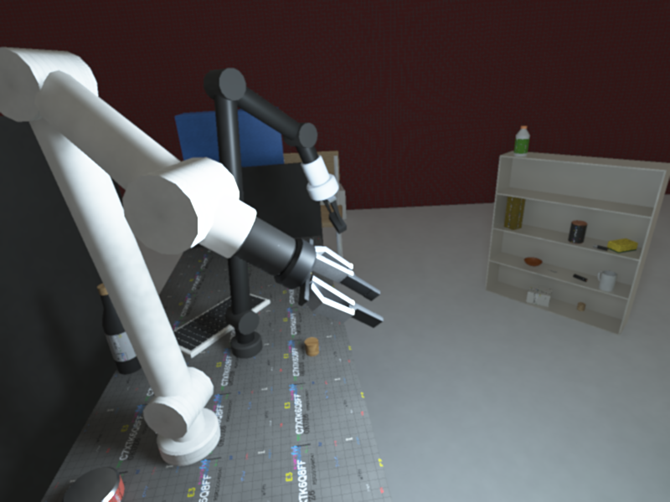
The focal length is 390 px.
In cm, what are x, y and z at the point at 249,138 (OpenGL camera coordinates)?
(-43.9, 58.1, -201.5)

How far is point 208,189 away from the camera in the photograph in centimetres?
40.7

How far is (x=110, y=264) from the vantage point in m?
0.582

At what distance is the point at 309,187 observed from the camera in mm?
1046

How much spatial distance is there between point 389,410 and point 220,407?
1.020 m

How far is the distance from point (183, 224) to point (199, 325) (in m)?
0.782

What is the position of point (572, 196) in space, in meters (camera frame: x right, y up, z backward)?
(1.299, 0.300, -2.137)

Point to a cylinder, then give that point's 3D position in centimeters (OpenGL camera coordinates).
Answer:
[311, 346], at (-5.7, -23.7, -96.4)

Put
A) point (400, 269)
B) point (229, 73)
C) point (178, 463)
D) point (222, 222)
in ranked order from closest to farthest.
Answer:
point (222, 222), point (178, 463), point (229, 73), point (400, 269)

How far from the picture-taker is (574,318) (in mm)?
2193

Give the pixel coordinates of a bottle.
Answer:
(117,336)

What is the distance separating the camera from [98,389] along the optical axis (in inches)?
49.63

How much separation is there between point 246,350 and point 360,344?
1.210 meters

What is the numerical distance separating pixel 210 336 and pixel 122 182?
0.695m

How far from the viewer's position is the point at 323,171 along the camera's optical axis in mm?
1023

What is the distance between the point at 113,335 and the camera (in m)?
0.906

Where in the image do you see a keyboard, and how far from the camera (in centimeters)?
[209, 326], 109.3 centimeters

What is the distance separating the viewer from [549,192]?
7.272 ft

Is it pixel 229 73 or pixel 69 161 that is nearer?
pixel 69 161

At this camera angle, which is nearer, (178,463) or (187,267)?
(178,463)
